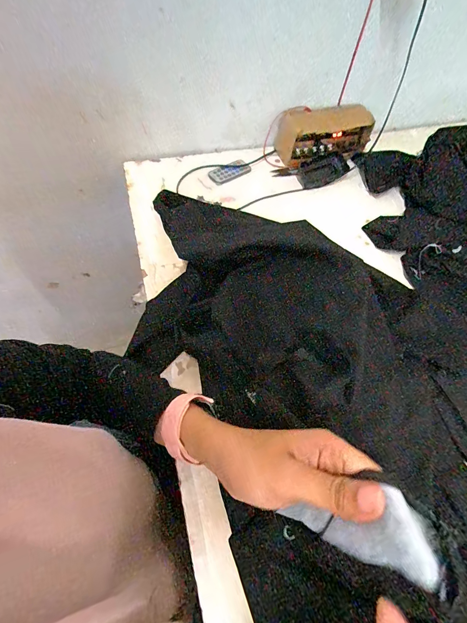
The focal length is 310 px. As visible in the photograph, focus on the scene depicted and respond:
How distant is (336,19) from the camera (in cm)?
48.8

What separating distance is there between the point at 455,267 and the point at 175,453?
0.48 meters

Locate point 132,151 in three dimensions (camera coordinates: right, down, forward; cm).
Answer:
(-21.8, -34.2, 66.7)

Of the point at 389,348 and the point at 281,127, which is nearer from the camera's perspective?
the point at 389,348

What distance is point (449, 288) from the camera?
0.47 metres

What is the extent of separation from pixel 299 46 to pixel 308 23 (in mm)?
30

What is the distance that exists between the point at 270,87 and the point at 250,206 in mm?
203

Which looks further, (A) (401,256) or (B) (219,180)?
(B) (219,180)

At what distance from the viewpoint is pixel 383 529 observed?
0.523ft

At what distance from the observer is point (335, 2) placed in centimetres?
46.6

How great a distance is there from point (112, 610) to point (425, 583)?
0.17 meters

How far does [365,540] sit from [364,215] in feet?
1.70

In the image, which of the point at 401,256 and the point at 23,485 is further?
the point at 401,256

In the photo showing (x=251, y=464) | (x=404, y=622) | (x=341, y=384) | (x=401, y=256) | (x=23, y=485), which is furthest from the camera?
(x=401, y=256)

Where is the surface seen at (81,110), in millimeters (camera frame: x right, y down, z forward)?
(-245, -323, 500)

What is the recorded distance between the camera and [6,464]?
6.26 inches

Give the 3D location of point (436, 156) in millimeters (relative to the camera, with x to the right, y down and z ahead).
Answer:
(353, -270, 541)

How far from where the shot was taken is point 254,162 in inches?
23.94

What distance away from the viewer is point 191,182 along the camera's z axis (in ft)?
1.88

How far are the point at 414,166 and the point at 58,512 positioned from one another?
0.70m

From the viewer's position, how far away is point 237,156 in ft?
1.97

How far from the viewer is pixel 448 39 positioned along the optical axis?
2.054 ft

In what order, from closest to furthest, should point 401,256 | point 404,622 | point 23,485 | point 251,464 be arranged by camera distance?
1. point 404,622
2. point 23,485
3. point 251,464
4. point 401,256
